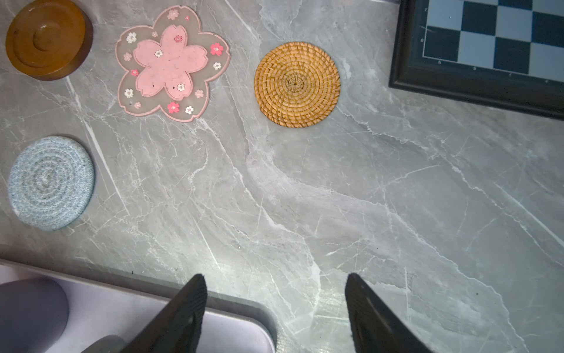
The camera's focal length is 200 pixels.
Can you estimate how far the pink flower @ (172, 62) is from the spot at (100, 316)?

The distance is about 29.6 cm.

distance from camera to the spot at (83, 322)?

Estimated at 22.2 cm.

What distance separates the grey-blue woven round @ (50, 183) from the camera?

24.3 cm, roughly.

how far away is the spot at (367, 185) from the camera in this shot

Roughly 23.2 cm from the viewpoint.

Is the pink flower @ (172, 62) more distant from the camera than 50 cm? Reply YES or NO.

NO

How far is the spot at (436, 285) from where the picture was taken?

21.6 cm.

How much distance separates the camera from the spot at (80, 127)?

I'd say 25.6 cm.

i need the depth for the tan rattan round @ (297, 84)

Depth: 24.6 cm.

